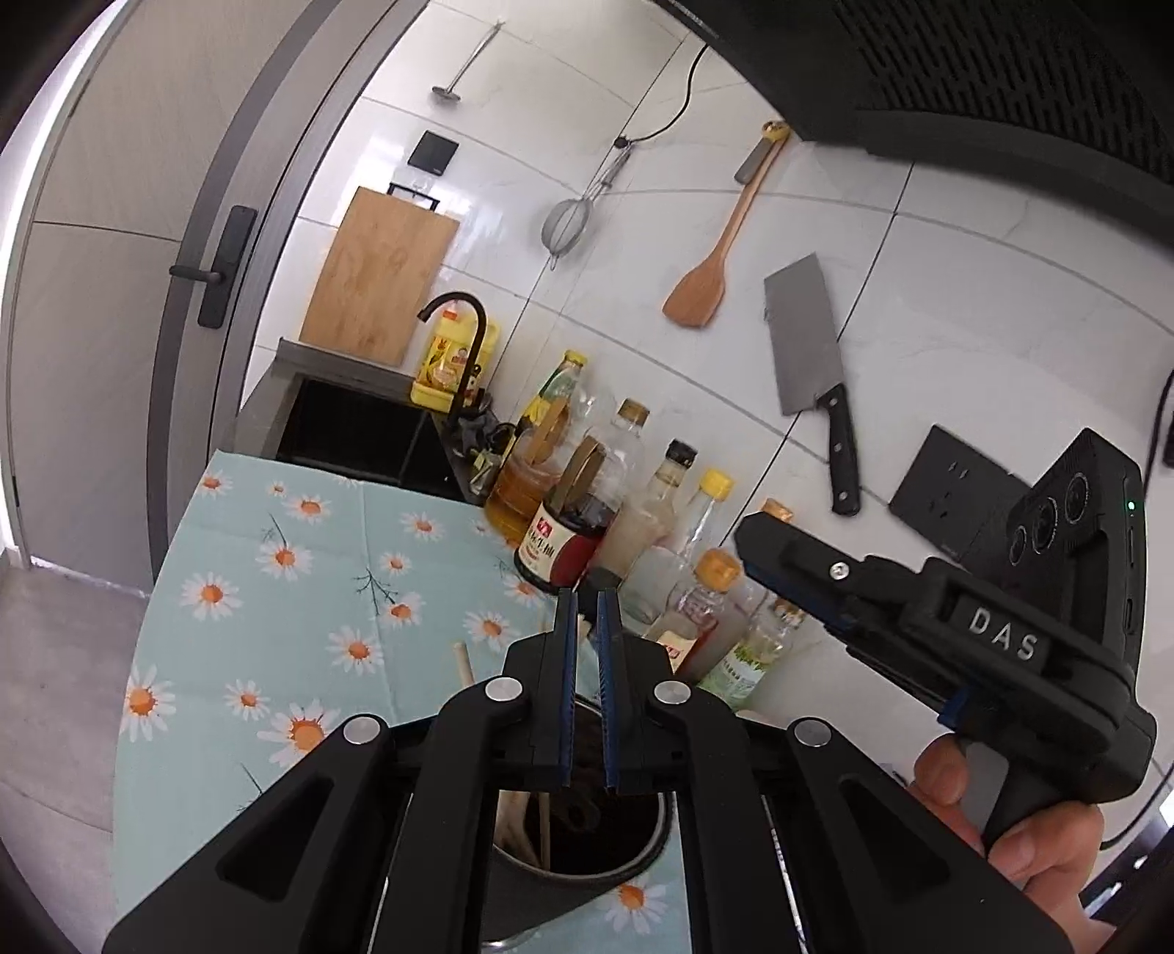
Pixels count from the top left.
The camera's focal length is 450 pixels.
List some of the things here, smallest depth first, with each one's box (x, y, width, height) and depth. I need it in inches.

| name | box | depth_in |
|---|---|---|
| black power outlet | [889, 425, 142, 155] | 11.2 |
| glass bottle | [699, 598, 106, 112] | 14.2 |
| glass bottle | [645, 548, 96, 123] | 14.9 |
| glass bottle | [678, 498, 115, 186] | 15.2 |
| meat cleaver | [765, 254, 96, 262] | 16.5 |
| glass bottle | [618, 469, 116, 166] | 18.7 |
| glass bottle | [591, 440, 105, 138] | 19.7 |
| glass bottle | [514, 399, 135, 194] | 21.7 |
| wooden spatula | [663, 128, 127, 200] | 22.5 |
| glass bottle | [518, 350, 70, 82] | 27.8 |
| wooden cutting board | [299, 188, 160, 177] | 32.0 |
| metal strainer | [541, 145, 92, 124] | 33.6 |
| black sink | [276, 378, 190, 122] | 35.4 |
| yellow oil jug | [411, 303, 89, 109] | 38.2 |

